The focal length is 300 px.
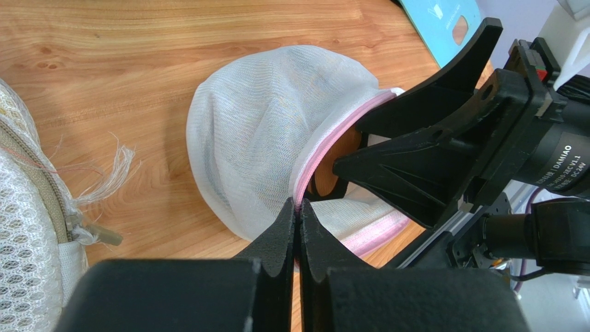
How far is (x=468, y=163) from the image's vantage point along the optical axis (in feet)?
0.533

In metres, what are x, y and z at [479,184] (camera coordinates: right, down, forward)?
(0.106, 0.009, 0.174)

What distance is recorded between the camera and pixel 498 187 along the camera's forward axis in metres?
0.169

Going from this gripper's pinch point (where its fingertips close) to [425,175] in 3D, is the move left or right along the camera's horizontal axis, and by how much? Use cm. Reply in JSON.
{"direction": "right", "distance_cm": 7.9}

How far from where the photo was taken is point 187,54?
25.4 cm

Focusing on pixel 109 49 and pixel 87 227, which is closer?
pixel 87 227

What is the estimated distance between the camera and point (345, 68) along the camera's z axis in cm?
21.9

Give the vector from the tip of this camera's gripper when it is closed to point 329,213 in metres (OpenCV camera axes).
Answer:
(0.019, 0.008, 0.036)

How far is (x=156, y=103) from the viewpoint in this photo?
0.766 feet

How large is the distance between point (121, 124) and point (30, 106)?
0.051 meters

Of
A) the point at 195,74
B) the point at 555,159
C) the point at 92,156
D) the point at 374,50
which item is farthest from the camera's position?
the point at 374,50

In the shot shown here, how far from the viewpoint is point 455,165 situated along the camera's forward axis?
0.170m

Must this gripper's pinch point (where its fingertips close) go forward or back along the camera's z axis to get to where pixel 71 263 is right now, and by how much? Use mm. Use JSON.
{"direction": "back", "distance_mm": 35}

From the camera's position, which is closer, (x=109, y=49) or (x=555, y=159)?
(x=555, y=159)

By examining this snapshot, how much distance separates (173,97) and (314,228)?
191mm

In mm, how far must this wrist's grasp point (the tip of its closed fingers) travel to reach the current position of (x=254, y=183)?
45

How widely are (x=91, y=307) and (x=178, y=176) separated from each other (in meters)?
0.216

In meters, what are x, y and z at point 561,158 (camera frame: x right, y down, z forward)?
(0.143, -0.006, 0.161)

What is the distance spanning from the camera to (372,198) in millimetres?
206

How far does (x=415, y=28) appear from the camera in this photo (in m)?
0.456

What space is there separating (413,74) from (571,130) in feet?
0.991

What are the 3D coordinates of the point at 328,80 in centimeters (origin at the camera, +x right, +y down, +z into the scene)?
(2.1, -6.2, 21.0)

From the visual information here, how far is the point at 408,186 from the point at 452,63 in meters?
0.092

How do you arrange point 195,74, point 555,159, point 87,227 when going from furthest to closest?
point 195,74 > point 555,159 > point 87,227

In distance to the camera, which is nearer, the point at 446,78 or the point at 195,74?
the point at 446,78

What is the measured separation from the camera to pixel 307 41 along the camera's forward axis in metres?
0.332

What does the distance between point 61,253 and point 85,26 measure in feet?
0.602
